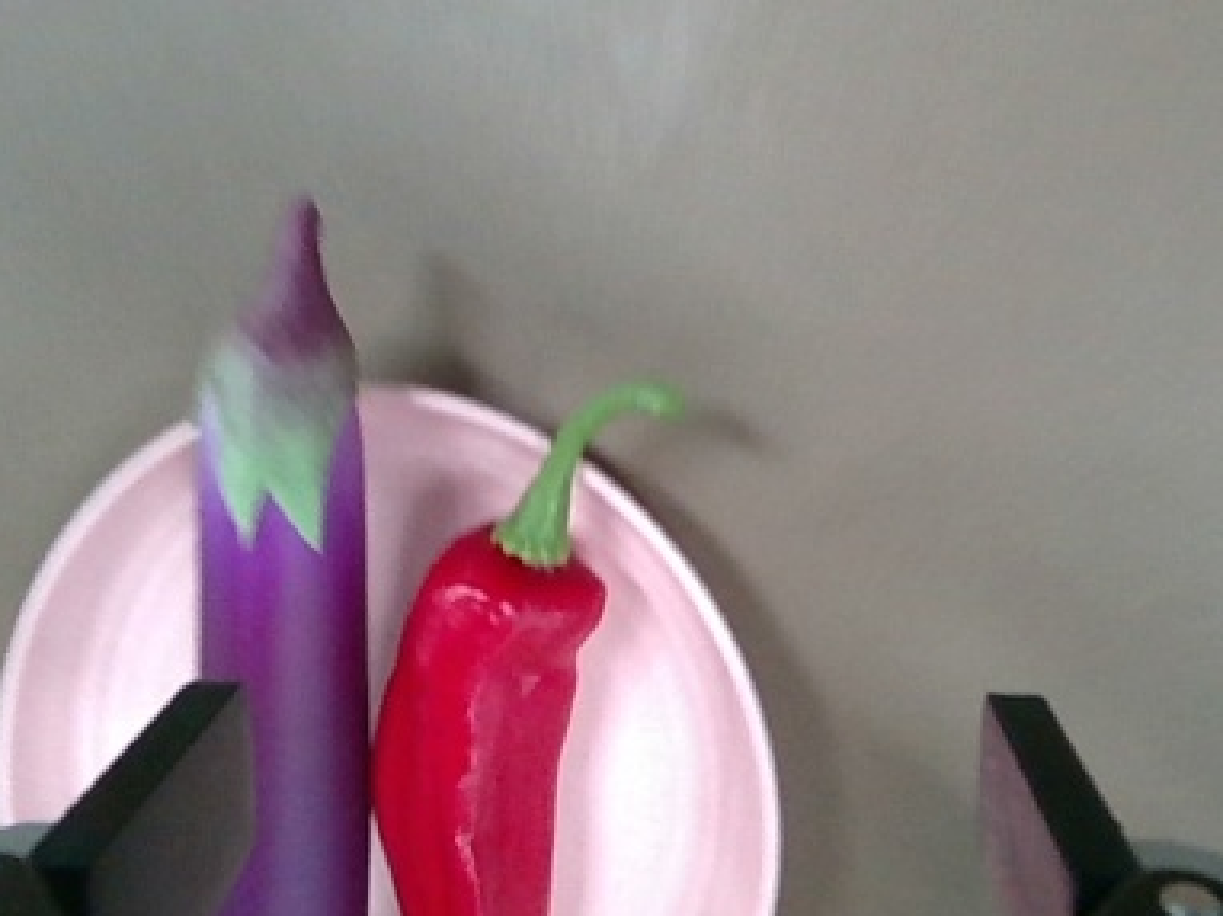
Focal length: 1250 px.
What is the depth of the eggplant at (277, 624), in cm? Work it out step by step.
Physical span ≈ 3.6 cm
Endpoints: (200, 623), (367, 627)
Span in pixels = √((367 - 200)² + (627 - 623)²) = 167 px
Distance = focal length × physical span / span in pixels = 1250 × 3.6 / 167 = 26.9 cm
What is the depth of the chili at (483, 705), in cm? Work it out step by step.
Physical span ≈ 4.3 cm
Endpoints: (387, 683), (568, 726)
Span in pixels = √((568 - 387)² + (726 - 683)²) = 186 px
Distance = focal length × physical span / span in pixels = 1250 × 4.3 / 186 = 28.9 cm
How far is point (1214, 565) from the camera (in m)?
0.290
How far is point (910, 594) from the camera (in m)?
0.303
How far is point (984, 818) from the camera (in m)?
0.148
